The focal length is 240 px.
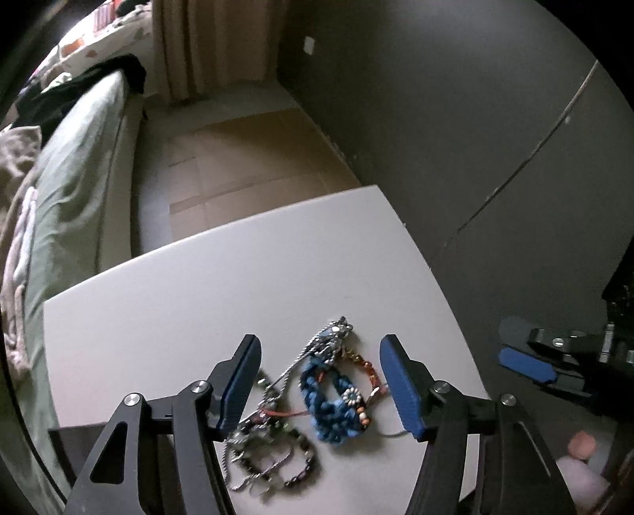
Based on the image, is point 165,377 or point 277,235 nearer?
point 165,377

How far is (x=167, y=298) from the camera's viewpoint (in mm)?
187

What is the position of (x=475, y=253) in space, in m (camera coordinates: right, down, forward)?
(0.391, -0.054, 0.520)

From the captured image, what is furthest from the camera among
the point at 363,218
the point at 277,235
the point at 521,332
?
the point at 363,218

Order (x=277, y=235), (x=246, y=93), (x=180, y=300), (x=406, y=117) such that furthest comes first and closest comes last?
(x=246, y=93) → (x=406, y=117) → (x=277, y=235) → (x=180, y=300)

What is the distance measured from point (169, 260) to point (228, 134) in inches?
38.51

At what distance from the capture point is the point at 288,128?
971mm

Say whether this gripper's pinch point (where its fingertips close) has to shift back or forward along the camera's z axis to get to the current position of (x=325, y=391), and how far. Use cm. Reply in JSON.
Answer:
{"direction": "forward", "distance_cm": 4.9}

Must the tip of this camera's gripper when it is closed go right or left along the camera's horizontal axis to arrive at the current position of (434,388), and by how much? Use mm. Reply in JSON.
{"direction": "right", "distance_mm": 41}

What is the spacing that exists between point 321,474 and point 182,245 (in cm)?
24.0

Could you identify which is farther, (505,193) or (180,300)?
(505,193)

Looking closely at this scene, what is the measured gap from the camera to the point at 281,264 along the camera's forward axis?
0.216 m

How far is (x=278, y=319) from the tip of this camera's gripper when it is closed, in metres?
0.074

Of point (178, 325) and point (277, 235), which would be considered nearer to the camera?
point (178, 325)

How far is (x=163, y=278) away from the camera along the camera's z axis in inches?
7.59

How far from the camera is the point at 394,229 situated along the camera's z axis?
9.74 inches

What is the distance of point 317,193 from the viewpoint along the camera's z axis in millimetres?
832

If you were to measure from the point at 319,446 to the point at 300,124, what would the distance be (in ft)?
3.906

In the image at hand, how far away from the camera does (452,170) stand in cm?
49.6

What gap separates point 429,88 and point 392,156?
0.863 ft

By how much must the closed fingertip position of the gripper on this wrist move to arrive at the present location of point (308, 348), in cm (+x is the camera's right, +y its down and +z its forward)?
(-0.8, 2.4, 5.8)

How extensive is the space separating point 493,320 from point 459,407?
610 millimetres

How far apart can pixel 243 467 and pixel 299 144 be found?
1.063m

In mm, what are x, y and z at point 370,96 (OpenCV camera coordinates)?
(168, -580, 625)

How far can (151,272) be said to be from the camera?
0.193 m

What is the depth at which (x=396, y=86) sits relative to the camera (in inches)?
20.29

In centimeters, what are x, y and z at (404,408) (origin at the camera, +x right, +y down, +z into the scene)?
(3.2, 4.9, 7.7)
